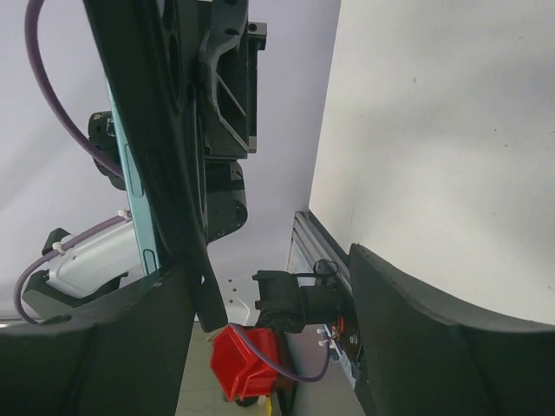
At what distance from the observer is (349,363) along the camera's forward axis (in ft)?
1.69

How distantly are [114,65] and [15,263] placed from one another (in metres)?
0.87

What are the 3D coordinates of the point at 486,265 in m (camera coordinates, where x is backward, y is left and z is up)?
(-0.286, -0.177, -0.045)

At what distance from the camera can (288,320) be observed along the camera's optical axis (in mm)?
497

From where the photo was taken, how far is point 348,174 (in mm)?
558

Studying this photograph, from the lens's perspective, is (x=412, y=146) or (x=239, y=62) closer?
(x=239, y=62)

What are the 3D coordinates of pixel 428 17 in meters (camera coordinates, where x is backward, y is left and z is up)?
(-0.369, -0.166, 0.215)

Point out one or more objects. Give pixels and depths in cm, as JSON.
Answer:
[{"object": "black case", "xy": [178, 147], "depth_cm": 8.6}, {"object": "red bin", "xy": [247, 359], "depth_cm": 81.2}]

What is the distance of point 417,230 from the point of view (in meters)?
0.38

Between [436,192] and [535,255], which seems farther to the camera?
[436,192]

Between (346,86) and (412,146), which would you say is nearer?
(412,146)

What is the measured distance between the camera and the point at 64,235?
0.41 meters

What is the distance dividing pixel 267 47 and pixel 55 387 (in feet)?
2.36

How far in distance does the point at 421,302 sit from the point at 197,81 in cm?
10.7

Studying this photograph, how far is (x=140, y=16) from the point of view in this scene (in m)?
0.07

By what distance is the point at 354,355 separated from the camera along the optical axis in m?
0.50

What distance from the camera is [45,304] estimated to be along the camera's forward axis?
361mm

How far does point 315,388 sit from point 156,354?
2.138 ft
